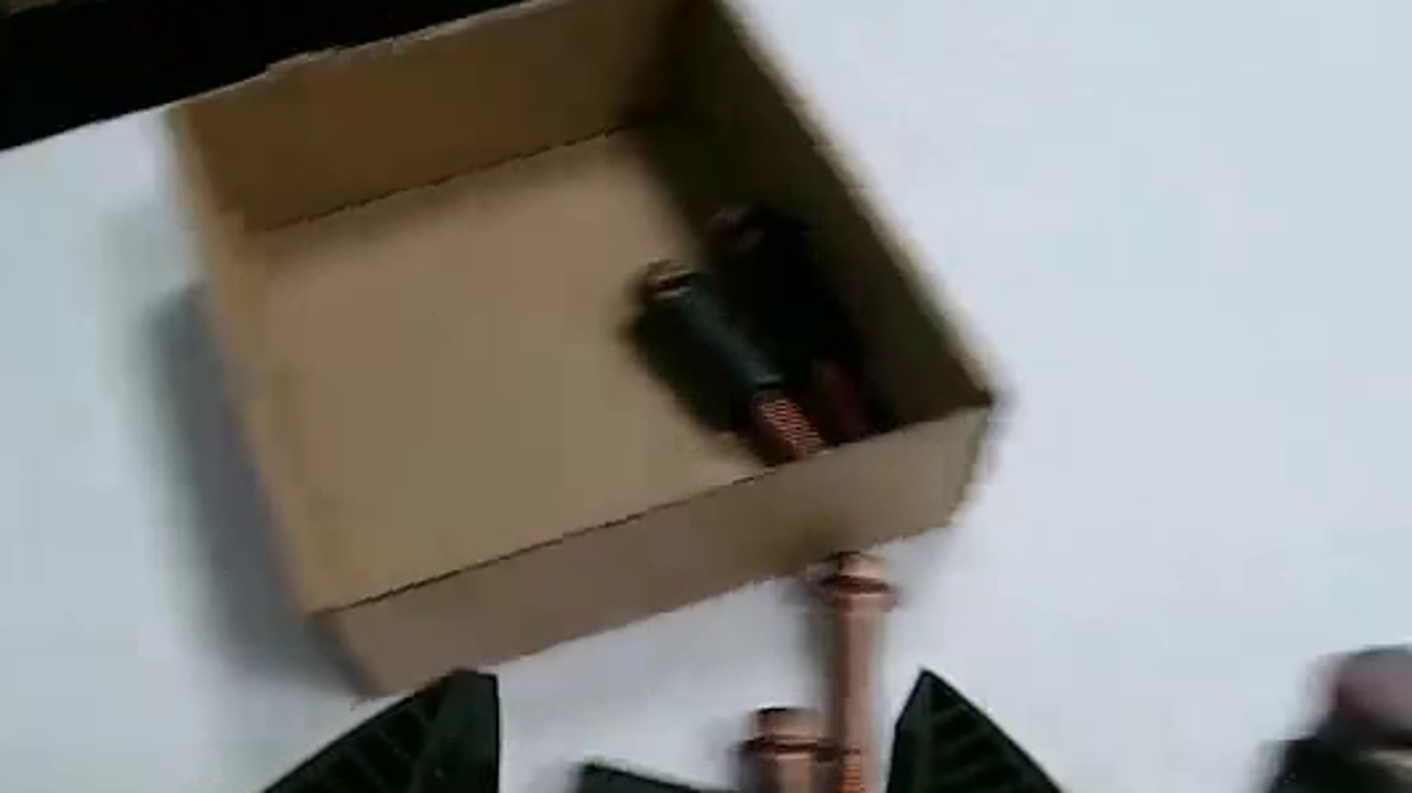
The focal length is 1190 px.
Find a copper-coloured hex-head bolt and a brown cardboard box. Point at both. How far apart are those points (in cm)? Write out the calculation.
Copper-coloured hex-head bolt: at (861, 592), depth ~ 26.7 cm
Brown cardboard box: at (436, 210), depth ~ 35.1 cm
Gap in the image plane ~ 14.9 cm
Depth gap = 35.1 - 26.7 = 8.4 cm
Straight-line distance = sqrt(gap in the image plane**2 + depth gap**2) = sqrt(14.9**2 + 8.4**2) = 17.1 cm
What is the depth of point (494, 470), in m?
0.304
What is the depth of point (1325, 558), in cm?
27.9
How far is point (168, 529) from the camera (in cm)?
30.7
